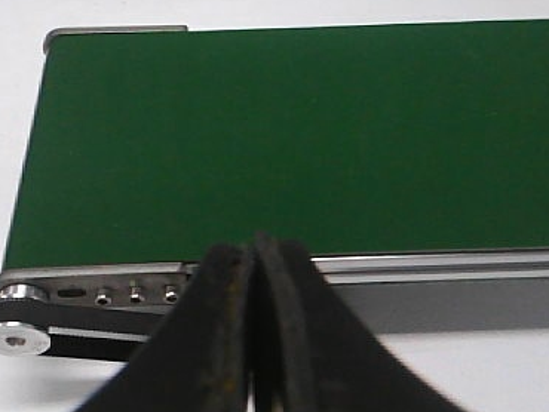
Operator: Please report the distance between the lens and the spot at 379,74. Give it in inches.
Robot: Roughly 15.2 in.
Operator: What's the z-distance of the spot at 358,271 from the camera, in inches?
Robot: Its depth is about 12.7 in.
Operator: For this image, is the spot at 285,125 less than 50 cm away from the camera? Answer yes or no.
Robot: Yes
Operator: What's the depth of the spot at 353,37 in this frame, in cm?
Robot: 40.3 cm, roughly.
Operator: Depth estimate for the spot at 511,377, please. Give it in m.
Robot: Looks like 0.364 m.
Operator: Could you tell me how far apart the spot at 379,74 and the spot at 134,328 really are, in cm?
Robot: Just about 18.3 cm.
